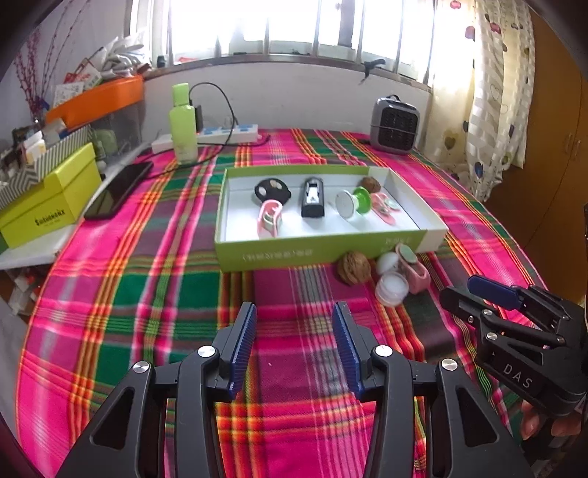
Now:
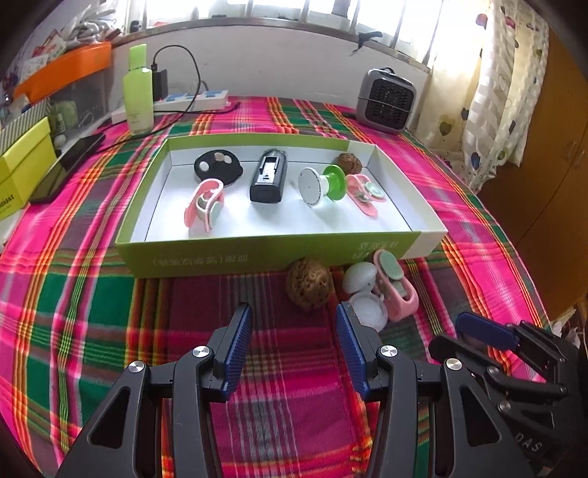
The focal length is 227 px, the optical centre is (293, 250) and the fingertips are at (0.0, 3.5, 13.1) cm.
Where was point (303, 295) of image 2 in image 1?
[352, 273]
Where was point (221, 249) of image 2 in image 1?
[293, 246]
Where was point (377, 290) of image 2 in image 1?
[400, 271]
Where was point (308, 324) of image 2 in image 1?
[356, 295]
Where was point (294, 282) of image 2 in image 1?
[345, 266]
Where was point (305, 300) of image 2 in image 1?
[354, 277]
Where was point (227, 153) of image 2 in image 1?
[278, 181]
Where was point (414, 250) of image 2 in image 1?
[425, 245]
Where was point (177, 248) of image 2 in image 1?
[261, 245]
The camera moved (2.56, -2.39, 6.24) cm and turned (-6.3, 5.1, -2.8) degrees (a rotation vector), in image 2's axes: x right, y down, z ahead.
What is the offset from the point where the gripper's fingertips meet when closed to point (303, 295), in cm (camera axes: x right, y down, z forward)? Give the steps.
In image 1: (352, 273)
Lens distortion: small
Corrected for the turn = (352, 273) rotated by (6.3, -5.1, 2.8) degrees = (330, 250)
Disparity in y = 250 - 295 = -45 px
Pixels from centre = 250 - 250 = 0 px
Depth = (focal length * move down - pixels from centre * move ahead) / disparity = (227 * (-2.39) - 0 * 6.24) / (-45) = (-542.53 - 0) / (-45) = -542.53 / (-45) = 12.1 cm
Right of the camera = (x - centre x) * depth / focal length = (303 - 293) * 12.1 / 227 = 0.5 cm
Down from the camera = (y - centre y) * depth / focal length = (295 - 250) * 12.1 / 227 = 2.4 cm
From the fingertips = (right, down, depth) - fingertips = (0.5, 2.4, 12.1) - (0.0, 3.5, 13.1) = (0.5, -1.1, -1.0) cm
Would the fingertips close on that exact spot? maybe
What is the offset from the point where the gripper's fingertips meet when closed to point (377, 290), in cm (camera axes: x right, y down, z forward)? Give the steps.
In image 1: (400, 271)
Lens distortion: small
Corrected for the turn = (400, 271) rotated by (6.3, -5.1, 2.8) degrees = (375, 250)
Disparity in y = 250 - 290 = -40 px
Pixels from centre = 250 - 250 = 0 px
Depth = (focal length * move down - pixels from centre * move ahead) / disparity = (227 * (-2.39) - 0 * 6.24) / (-40) = (-542.53 - 0) / (-40) = -542.53 / (-40) = 13.6 cm
Right of the camera: about 5.4 cm
Down from the camera: about 2.6 cm
From the fingertips = (right, down, depth) - fingertips = (5.4, 2.6, 13.6) - (0.0, 3.5, 13.1) = (5.4, -0.9, 0.5) cm
Would the fingertips close on that exact spot? no
